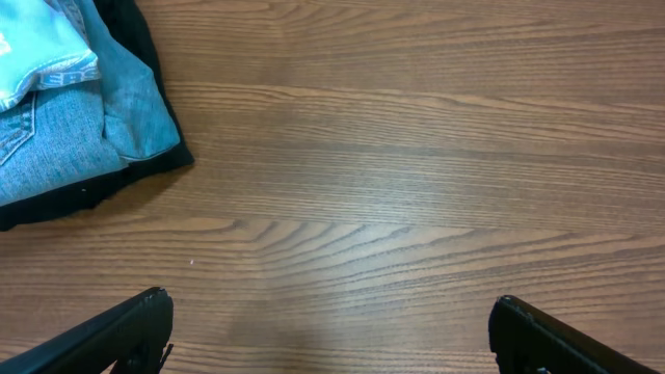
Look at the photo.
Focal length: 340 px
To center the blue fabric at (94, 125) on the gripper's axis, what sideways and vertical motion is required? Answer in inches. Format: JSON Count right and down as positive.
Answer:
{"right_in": -6.9, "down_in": -0.2}
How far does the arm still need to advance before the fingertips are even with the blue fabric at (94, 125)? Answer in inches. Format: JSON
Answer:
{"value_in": 6.7}
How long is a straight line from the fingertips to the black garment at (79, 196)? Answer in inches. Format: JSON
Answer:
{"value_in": 13.7}
